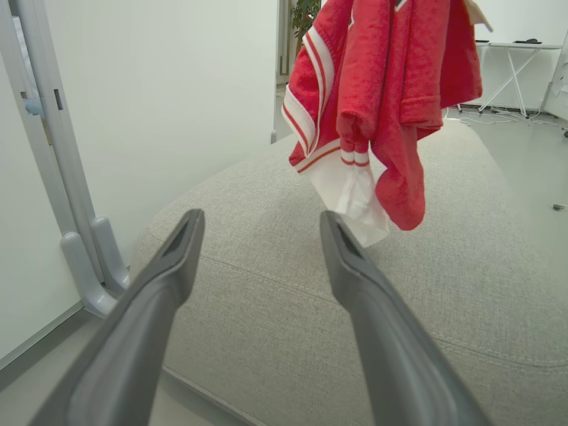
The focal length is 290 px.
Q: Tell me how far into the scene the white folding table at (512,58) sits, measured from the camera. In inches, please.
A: approx. 118.8 in
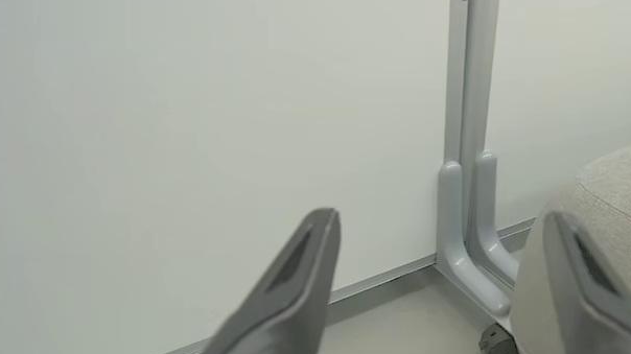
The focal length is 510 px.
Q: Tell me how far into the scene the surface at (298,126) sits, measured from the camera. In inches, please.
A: approx. 24.1 in
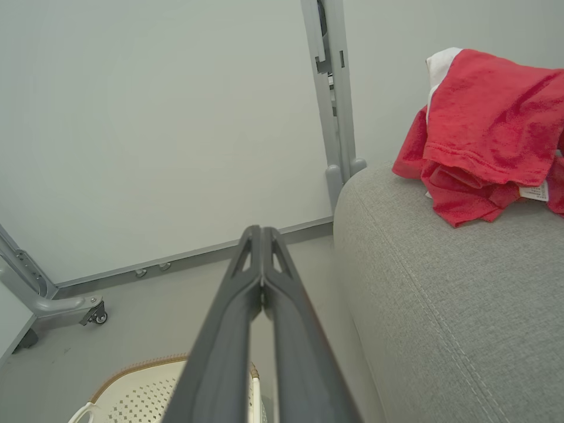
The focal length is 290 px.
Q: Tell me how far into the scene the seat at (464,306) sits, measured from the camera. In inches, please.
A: approx. 10.0 in
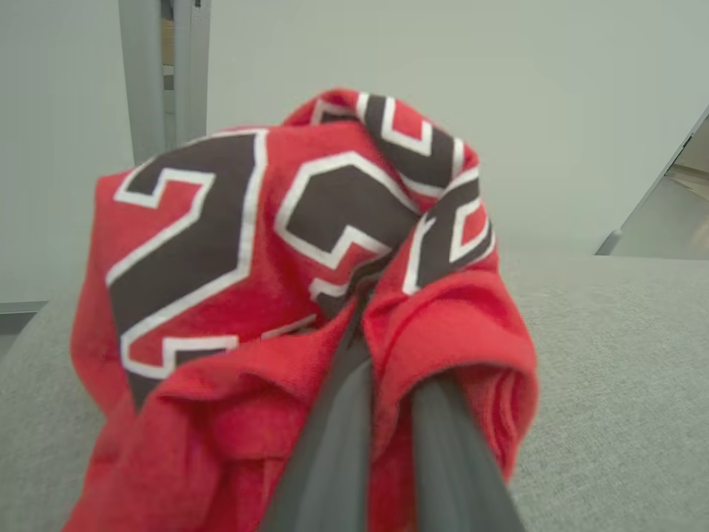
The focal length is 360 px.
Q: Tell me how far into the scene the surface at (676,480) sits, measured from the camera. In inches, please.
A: approx. 6.3 in
